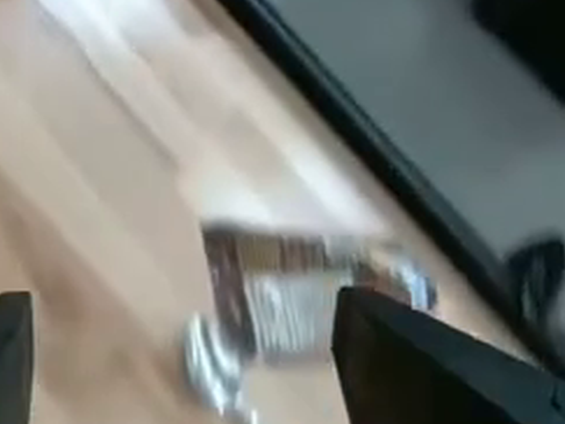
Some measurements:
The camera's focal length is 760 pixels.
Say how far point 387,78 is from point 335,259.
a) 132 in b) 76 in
b)
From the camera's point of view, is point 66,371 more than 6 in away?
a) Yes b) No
a)
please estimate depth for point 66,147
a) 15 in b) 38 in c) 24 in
a)
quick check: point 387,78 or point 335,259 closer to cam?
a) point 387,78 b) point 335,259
b)
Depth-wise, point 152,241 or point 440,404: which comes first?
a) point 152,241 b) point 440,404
b)
